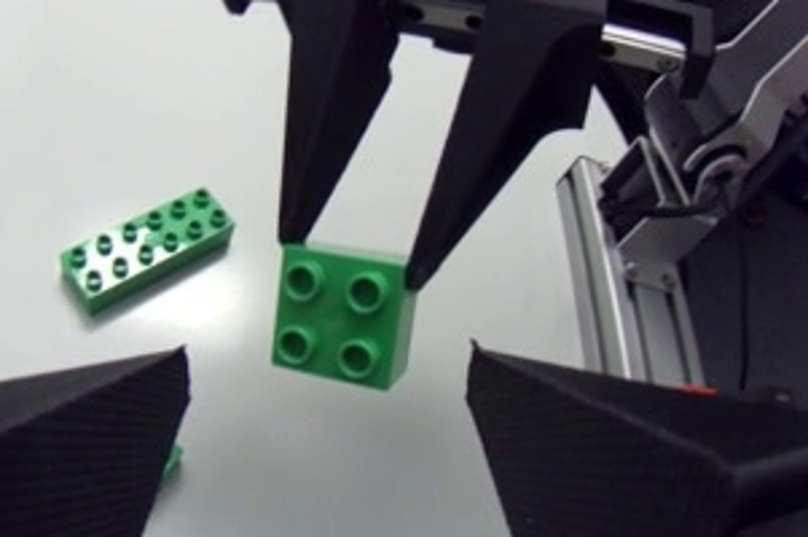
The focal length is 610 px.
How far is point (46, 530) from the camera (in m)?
0.064
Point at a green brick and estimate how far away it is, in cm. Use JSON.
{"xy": [342, 315], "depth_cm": 14.4}
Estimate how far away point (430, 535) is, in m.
0.274
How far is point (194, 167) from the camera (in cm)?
37.9
